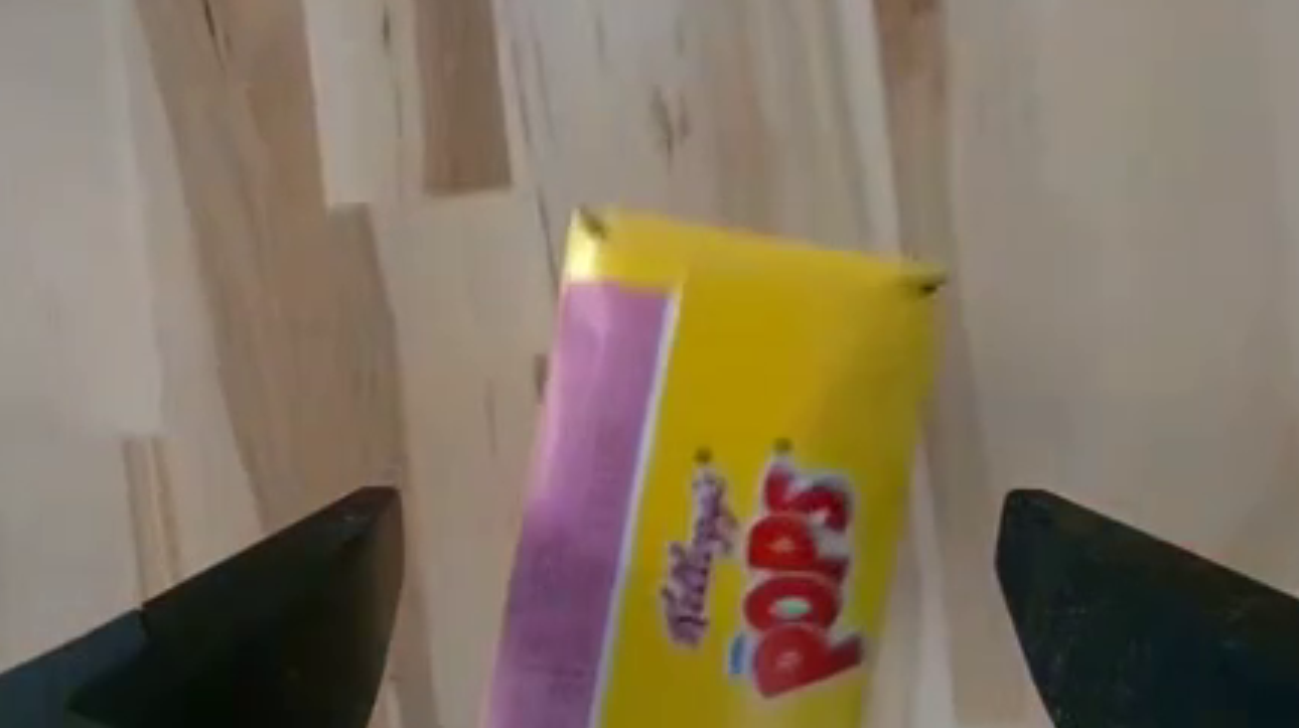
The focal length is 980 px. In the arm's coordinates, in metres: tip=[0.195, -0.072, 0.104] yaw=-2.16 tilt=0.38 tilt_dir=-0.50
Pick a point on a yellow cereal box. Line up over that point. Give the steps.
Yellow cereal box: at (717, 551)
Spot straight below the gripper: (710, 526)
Offset right in the image ≈ 0.001 m
Offset up in the image ≈ -0.003 m
Image right, in the arm's axes = (cos(yaw), sin(yaw)) = (cos(-2.16), sin(-2.16)) = (-0.556, -0.831)
Image up, in the arm's axes = (-sin(yaw), cos(yaw)) = (0.831, -0.556)
Move = offset right × image right + offset up × image up = 0.001 × (-0.556, -0.831) + (-0.003) × (0.831, -0.556) = (-0.003, 0.001) m
Goal = tip + move = (0.195, -0.072) + (-0.003, 0.001) = (0.192, -0.071) m
Length of the move = √((-0.003)² + 0.001²) = 0.003 m
Lined up before the move (within 0.02 m)? 0.003 < 0.02, so yes
